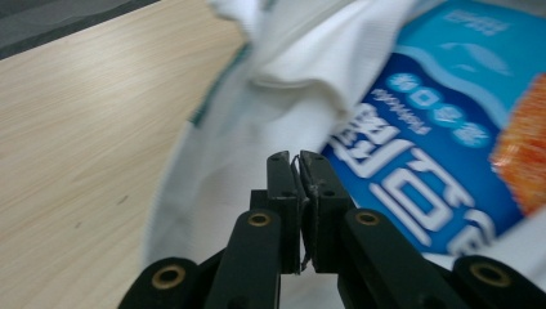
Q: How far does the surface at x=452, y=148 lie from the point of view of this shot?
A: 14.9 cm
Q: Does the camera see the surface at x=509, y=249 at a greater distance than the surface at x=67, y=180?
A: no
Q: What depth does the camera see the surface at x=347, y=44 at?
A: 15.2 cm
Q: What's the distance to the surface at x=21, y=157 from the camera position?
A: 23.5 cm
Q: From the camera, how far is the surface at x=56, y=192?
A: 22.2 cm
